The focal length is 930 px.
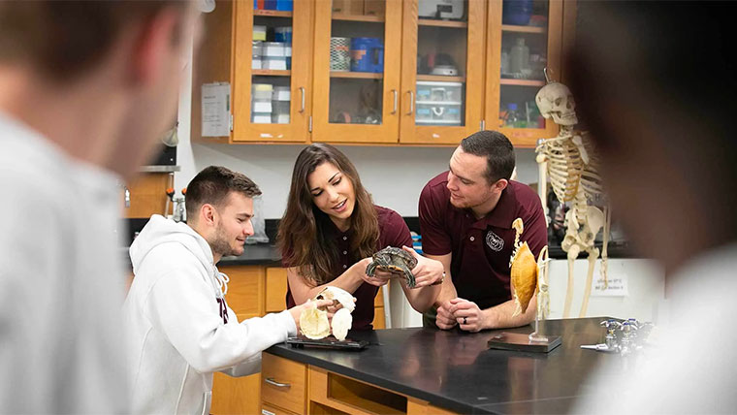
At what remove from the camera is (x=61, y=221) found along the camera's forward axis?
0.40 meters

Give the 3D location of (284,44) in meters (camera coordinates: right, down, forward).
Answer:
(-0.44, -0.85, 4.86)

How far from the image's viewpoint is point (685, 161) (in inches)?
21.5

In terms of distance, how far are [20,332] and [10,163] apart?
0.23 feet

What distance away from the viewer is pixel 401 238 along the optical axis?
3.46m

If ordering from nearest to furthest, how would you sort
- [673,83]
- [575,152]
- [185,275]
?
1. [673,83]
2. [185,275]
3. [575,152]

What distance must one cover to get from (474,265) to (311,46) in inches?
75.0

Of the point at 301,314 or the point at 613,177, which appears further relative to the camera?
the point at 301,314

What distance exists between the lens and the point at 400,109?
16.7 ft

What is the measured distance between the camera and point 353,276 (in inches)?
125

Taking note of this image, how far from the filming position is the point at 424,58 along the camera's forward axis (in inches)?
205

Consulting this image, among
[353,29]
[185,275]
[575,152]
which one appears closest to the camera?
[185,275]

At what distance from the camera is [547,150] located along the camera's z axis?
4363mm

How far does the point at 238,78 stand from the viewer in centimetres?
473

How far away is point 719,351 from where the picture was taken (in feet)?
1.92

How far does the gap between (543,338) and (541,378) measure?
1.42 ft

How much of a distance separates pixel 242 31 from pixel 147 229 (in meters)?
2.22

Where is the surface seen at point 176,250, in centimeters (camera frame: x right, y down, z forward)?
(-55, 12, 263)

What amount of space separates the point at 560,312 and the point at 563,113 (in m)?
1.49

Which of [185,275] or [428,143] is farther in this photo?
[428,143]

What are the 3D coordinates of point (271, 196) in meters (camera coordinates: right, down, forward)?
(-0.55, -0.06, 5.22)

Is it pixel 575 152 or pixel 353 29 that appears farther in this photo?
pixel 353 29

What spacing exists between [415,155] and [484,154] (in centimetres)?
215
